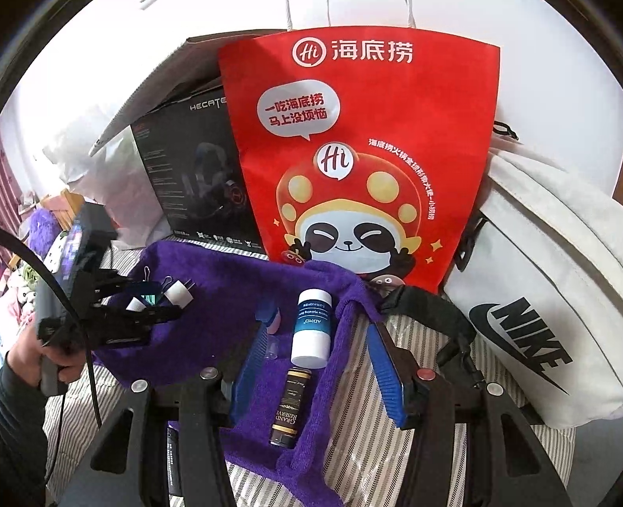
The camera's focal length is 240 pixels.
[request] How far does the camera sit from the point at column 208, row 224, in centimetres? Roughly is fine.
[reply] Roughly 34 centimetres.
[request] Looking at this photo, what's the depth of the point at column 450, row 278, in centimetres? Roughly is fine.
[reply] Roughly 24 centimetres.
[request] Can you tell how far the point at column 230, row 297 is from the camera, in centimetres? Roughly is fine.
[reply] Roughly 29 centimetres.
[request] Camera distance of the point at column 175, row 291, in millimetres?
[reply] Roughly 274 millimetres.
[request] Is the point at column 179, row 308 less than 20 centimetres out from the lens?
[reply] No.
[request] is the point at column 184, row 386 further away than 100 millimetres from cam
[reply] No.
